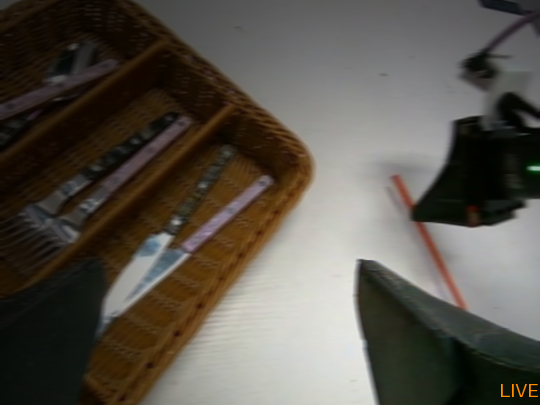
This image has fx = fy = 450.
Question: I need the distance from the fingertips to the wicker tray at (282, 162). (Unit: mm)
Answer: Straight-line range from the fingertips to the wicker tray at (282, 162): 301 millimeters.

